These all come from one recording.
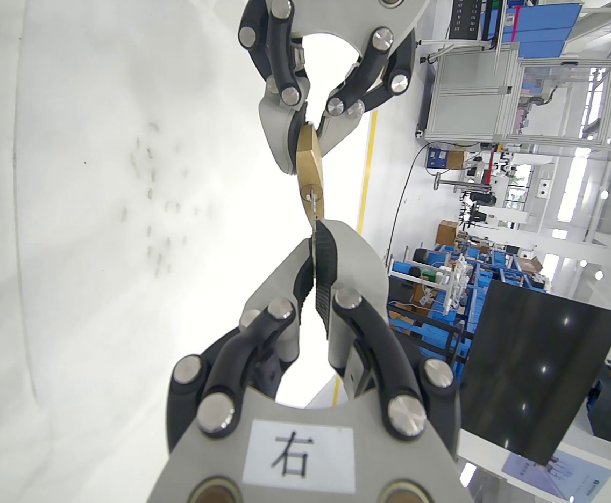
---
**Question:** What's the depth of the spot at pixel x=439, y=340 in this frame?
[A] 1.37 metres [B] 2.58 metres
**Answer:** B

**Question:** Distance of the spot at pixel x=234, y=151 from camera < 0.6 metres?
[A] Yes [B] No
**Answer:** A

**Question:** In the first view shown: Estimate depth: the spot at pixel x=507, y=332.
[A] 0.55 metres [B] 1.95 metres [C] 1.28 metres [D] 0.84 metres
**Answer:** B

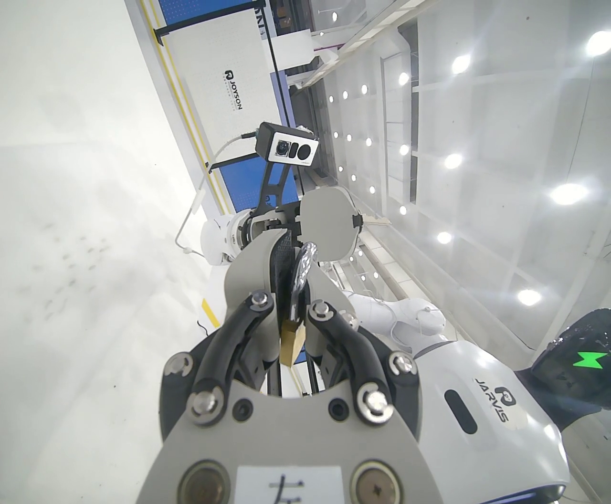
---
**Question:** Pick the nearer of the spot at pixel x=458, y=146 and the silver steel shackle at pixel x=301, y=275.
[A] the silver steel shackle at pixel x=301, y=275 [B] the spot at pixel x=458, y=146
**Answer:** A

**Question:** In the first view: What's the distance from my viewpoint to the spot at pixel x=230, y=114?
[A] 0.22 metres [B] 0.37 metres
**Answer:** A

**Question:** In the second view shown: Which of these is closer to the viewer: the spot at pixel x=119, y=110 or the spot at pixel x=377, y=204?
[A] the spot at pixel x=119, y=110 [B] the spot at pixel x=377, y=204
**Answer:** A

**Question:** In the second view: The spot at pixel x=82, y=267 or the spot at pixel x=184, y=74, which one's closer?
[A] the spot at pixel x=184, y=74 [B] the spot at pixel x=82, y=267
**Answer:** B

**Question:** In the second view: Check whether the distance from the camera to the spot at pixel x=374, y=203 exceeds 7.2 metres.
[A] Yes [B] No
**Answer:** A

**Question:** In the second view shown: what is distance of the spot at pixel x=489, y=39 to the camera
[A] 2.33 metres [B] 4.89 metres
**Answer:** B

